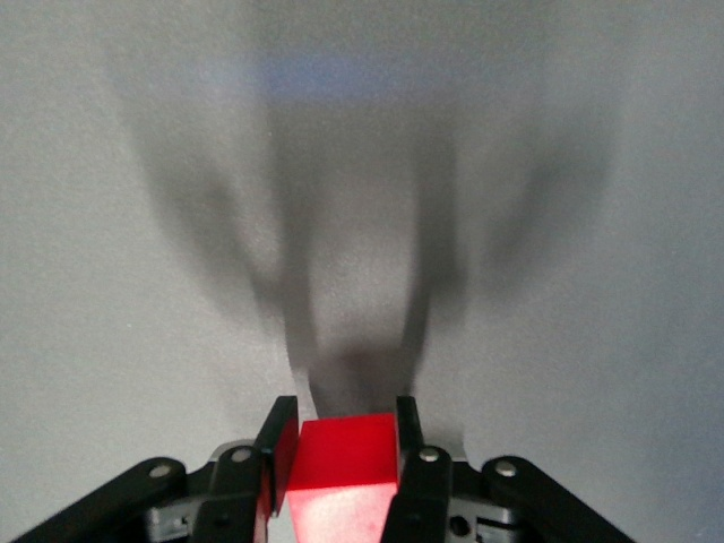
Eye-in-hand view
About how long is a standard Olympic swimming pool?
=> An Olympic swimming pool is 50 metres long.
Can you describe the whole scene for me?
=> Two black gripper fingers with metal screws reach in from the bottom edge and hold a bright red block between them. Behind them is a plain grey surface with soft, overlapping shadows. A faint bluish band of light crosses the shadows near the top.
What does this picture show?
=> A black gripper is holding a red block above a plain grey surface.
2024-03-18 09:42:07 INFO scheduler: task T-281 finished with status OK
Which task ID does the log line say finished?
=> The log line says task T-281 finished.
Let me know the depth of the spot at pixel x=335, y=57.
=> 0.12 meters
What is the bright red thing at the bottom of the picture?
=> It is a block that looks like a cube.
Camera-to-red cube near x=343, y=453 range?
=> 0.14 meters
